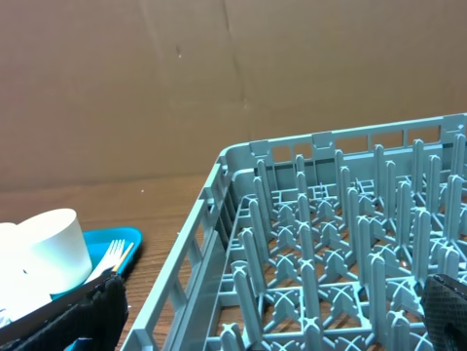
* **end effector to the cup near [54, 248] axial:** 21.0 cm.
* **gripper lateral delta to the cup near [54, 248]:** Left by 24.8 cm.
